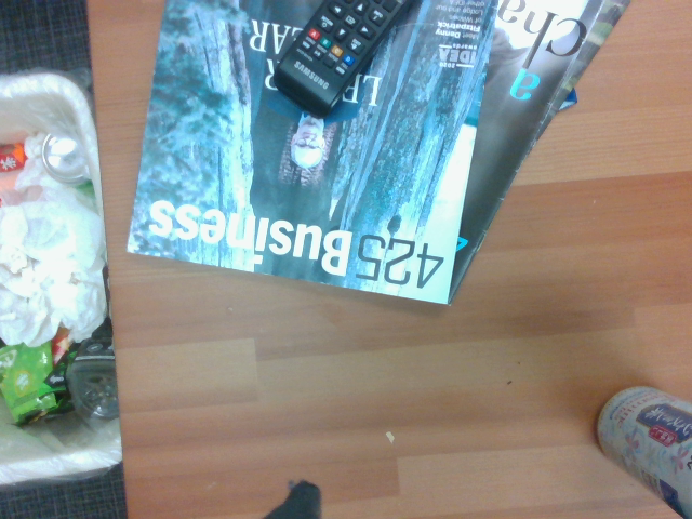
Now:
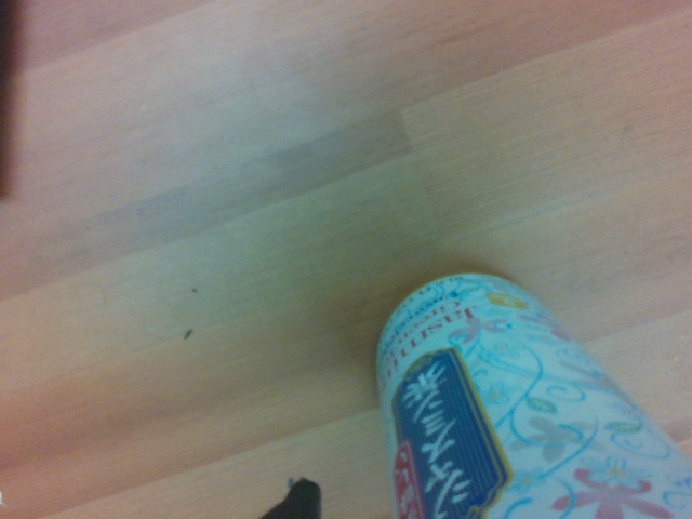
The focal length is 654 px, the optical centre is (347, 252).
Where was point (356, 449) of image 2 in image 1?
[573, 463]
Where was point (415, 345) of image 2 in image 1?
[640, 403]
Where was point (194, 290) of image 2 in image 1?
[518, 362]
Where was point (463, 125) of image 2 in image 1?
[658, 321]
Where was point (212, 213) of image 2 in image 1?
[537, 330]
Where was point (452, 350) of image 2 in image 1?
[665, 404]
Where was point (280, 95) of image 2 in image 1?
[581, 288]
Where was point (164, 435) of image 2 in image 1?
[483, 429]
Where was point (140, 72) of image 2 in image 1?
[525, 264]
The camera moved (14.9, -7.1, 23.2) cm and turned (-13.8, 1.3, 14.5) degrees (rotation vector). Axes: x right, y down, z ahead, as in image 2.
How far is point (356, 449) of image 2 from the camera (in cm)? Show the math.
Match in image 1: (573, 463)
Lens distortion: small
Without the rotation = (573, 463) rotated by (13.8, -1.3, -14.5) degrees = (573, 242)
Disparity in x = 573 - 356 = 217 px
Pixels from centre = 573 - 347 = 226 px
Depth = (focal length * move right - pixels from centre * move ahead) / disparity = (654 * 14.9 - 226 * 23.2) / 217 = (9744.6 - 5243.2) / 217 = 4501.4 / 217 = 20.7 cm
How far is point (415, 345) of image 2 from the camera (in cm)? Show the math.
Match in image 1: (640, 403)
Lens distortion: small
Without the rotation = (640, 403) rotated by (13.8, -1.3, -14.5) degrees = (627, 170)
Disparity in x = 627 - 415 = 212 px
Pixels from centre = 627 - 347 = 280 px
Depth = (focal length * move right - pixels from centre * move ahead) / disparity = (654 * 14.9 - 280 * 23.2) / 212 = (9744.6 - 6496) / 212 = 3248.6 / 212 = 15.3 cm
